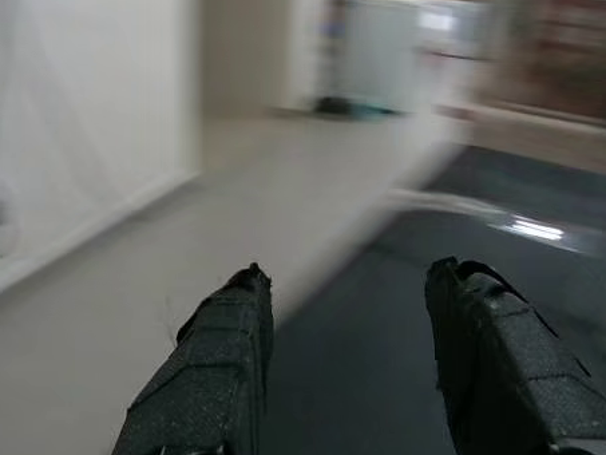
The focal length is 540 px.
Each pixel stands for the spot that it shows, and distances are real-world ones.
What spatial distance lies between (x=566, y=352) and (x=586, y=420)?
1.2cm

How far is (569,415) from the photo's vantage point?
0.061 metres

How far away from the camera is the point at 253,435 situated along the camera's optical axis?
2.81 inches

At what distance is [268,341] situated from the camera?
3.64 inches

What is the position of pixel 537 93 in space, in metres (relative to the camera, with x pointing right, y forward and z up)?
(0.392, 0.908, 0.225)

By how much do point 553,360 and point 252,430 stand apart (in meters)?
0.040

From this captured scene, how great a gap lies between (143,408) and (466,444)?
1.78 inches

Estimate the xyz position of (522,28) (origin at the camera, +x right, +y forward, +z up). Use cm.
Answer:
(36.3, 89.7, 32.9)

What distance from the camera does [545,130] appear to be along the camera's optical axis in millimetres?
902

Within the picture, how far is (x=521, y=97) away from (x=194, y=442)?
97.5cm

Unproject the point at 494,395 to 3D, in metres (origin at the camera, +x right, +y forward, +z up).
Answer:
(0.025, 0.070, -0.022)

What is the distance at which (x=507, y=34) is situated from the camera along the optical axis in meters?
0.919

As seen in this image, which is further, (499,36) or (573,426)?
(499,36)

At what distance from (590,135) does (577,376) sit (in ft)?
3.086

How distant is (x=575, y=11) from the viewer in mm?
849

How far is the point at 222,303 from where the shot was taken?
0.087 metres

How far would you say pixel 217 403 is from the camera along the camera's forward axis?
65 mm

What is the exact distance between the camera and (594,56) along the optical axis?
859mm
